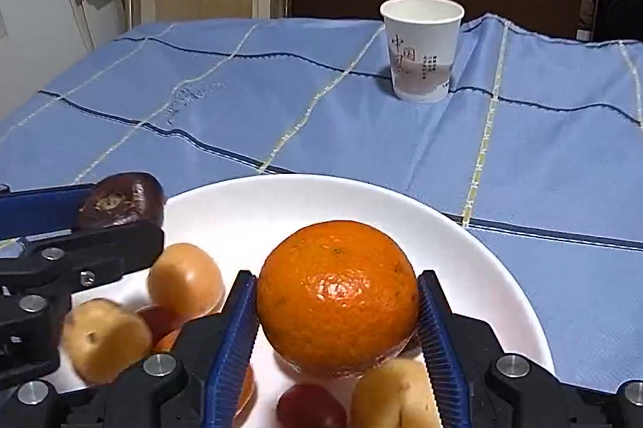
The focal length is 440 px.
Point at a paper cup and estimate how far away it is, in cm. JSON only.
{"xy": [421, 26], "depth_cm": 34.3}
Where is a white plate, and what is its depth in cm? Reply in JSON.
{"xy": [238, 220], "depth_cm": 26.0}
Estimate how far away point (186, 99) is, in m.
0.43
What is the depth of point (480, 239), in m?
0.27
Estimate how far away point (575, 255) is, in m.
0.25
